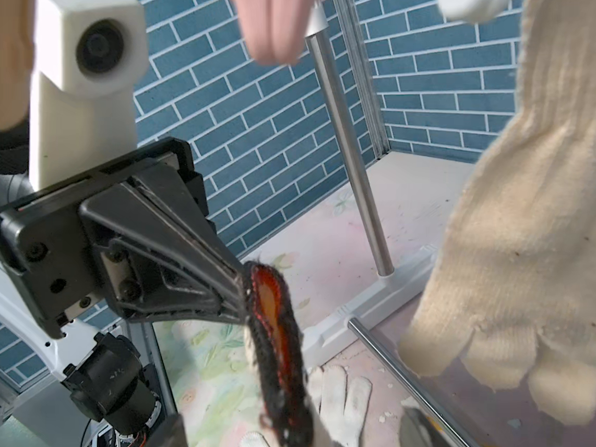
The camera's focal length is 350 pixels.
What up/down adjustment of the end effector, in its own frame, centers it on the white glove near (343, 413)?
Down by 28.6 cm
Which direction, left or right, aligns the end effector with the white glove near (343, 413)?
Right
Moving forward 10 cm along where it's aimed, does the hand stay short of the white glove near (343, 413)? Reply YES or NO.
YES
